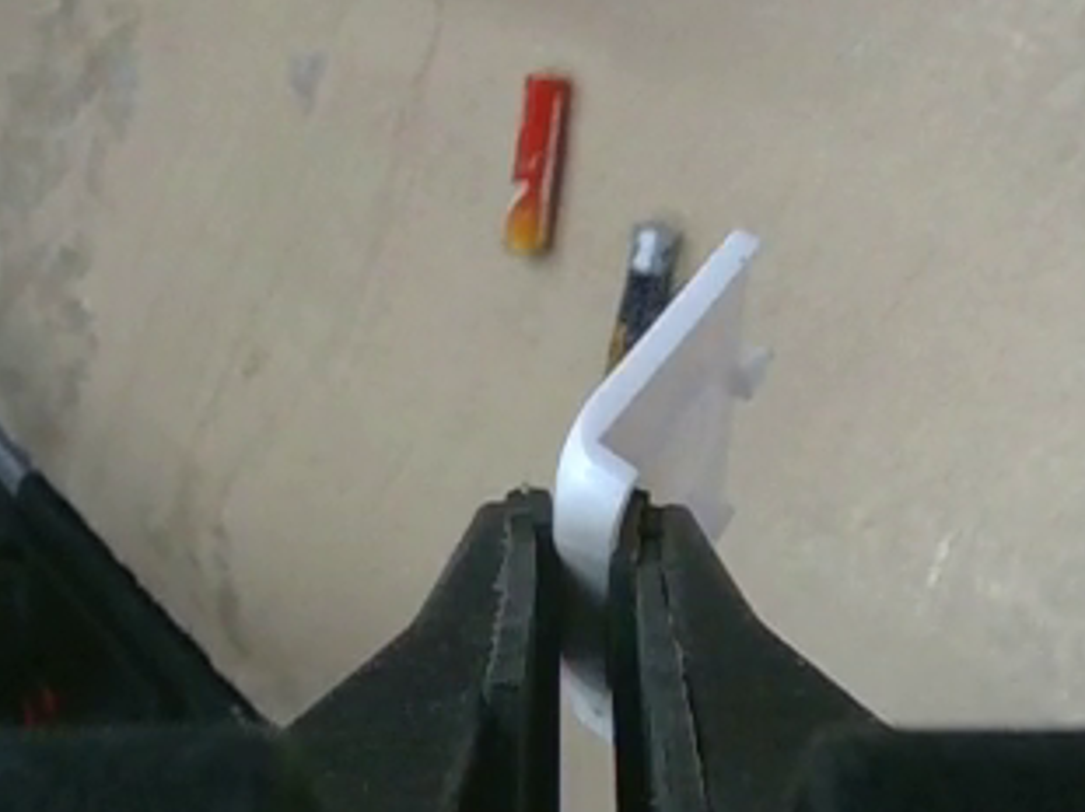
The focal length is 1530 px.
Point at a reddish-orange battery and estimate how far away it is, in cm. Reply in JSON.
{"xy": [547, 92], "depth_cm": 35.5}
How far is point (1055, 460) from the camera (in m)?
0.271
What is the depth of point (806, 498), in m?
0.309
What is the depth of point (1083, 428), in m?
0.267
